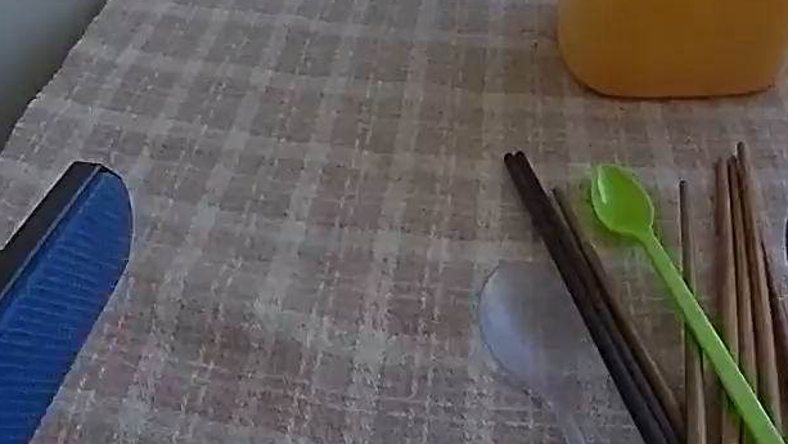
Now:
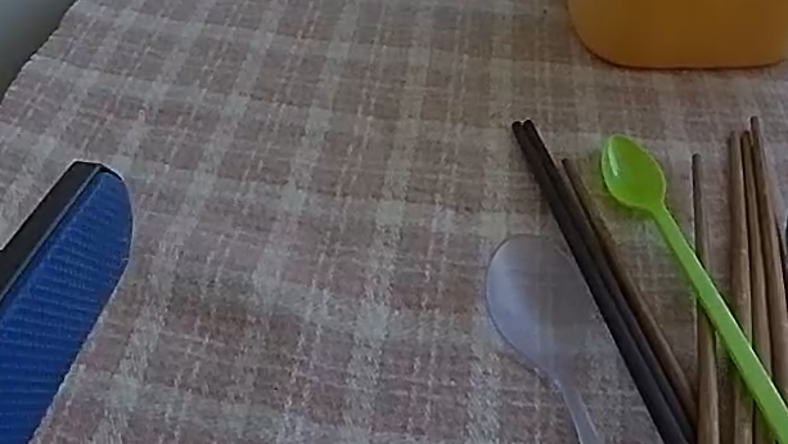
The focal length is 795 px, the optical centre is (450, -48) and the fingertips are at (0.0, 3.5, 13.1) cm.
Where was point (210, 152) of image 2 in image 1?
[212, 186]
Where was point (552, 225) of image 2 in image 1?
[543, 252]
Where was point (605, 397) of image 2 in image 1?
[596, 416]
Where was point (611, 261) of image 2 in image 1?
[601, 286]
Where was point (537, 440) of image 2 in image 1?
out of view
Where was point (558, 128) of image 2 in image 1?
[549, 158]
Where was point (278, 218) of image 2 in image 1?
[279, 248]
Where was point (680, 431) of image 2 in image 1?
out of view
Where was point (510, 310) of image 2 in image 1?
[504, 334]
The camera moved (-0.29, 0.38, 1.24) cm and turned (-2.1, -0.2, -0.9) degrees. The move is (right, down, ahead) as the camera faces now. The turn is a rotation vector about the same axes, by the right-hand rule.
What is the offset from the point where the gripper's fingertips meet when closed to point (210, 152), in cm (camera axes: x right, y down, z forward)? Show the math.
In image 1: (212, 186)
Lens distortion: too large to triangulate
Depth by eye ≈ 32.8 cm
Right of the camera ≈ -10.5 cm
Down from the camera ≈ 8.7 cm
From the fingertips = (right, down, depth) - fingertips = (-10.5, 8.7, 32.8) - (0.0, 3.5, 13.1) = (-10.5, 5.2, 19.7) cm
Would the fingertips close on that exact spot? no
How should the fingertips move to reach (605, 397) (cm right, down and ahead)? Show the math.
In image 1: (596, 416)
Lens distortion: too large to triangulate
Depth by eye ≈ 24.1 cm
Right of the camera ≈ 5.4 cm
Down from the camera ≈ 15.4 cm
From the fingertips = (right, down, depth) - fingertips = (5.4, 15.4, 24.1) - (0.0, 3.5, 13.1) = (5.4, 11.9, 11.0) cm
Would the fingertips close on that exact spot? no
